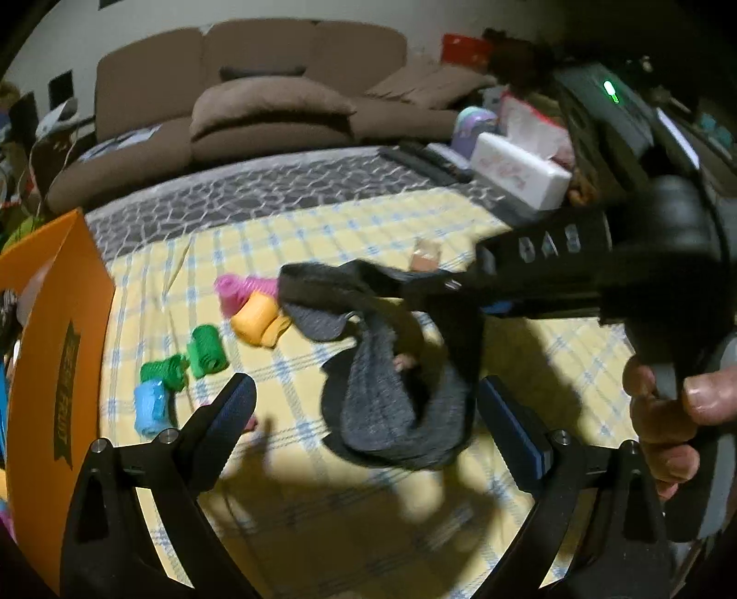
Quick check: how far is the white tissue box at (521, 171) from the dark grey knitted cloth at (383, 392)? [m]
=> ~0.419 m
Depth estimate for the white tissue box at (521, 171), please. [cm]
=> ~37.7 cm
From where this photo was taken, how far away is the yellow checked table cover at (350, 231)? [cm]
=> ~29.9 cm
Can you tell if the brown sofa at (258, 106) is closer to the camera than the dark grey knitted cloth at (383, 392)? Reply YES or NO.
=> NO
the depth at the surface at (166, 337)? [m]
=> ~0.177 m
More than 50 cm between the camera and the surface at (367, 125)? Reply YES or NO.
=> YES
